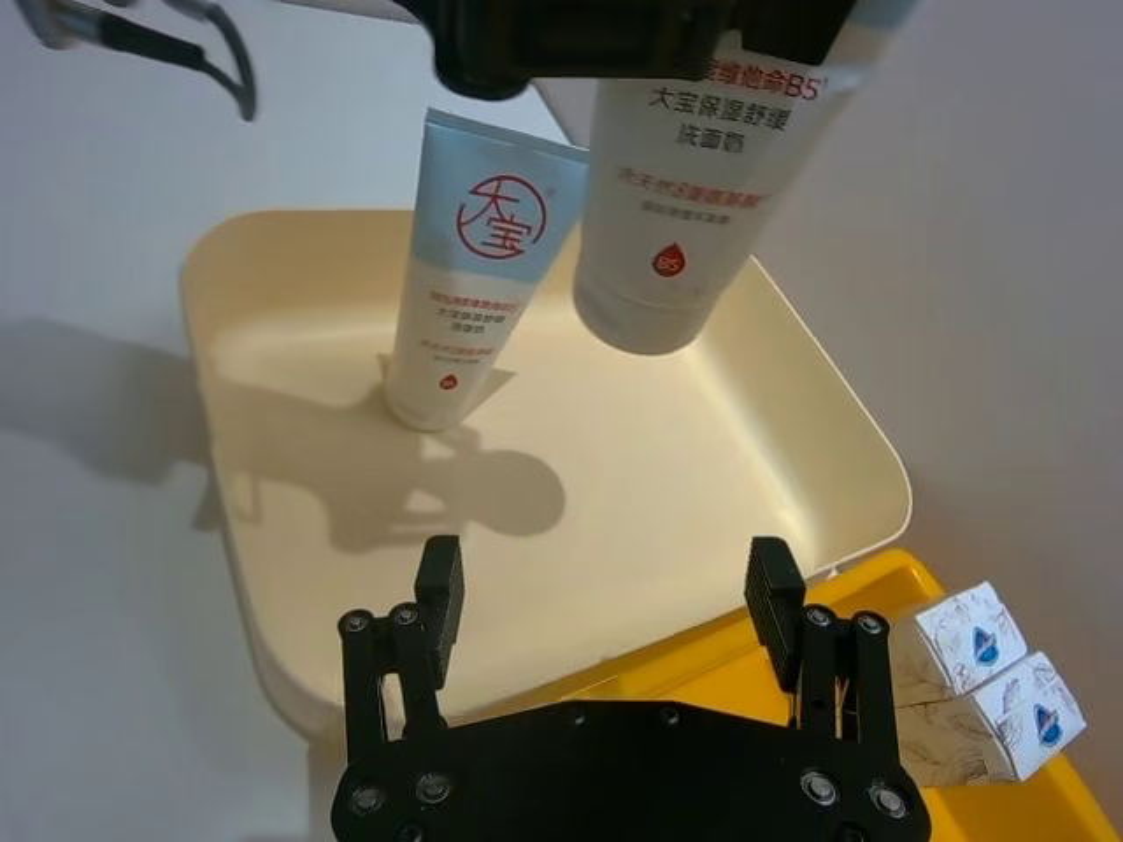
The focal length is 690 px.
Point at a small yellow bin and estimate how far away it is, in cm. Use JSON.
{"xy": [715, 665], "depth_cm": 28.8}
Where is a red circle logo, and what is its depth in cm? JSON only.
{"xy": [500, 218], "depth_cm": 29.0}
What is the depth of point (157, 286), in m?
0.380
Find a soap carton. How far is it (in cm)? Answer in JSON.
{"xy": [992, 735], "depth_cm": 27.6}
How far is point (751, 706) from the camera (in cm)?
35.6
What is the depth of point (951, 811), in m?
0.361
